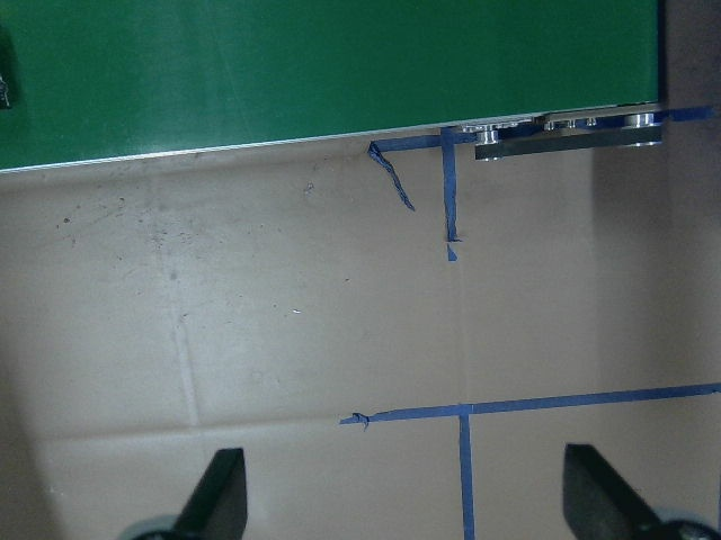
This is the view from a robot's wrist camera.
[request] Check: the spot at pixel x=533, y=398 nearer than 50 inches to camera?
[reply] yes
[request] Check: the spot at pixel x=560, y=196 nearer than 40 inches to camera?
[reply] yes
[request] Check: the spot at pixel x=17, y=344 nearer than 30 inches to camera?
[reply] yes
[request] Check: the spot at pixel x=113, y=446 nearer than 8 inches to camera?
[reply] no
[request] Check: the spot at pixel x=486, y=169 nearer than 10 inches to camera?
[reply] no
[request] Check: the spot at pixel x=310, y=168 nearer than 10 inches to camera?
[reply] no
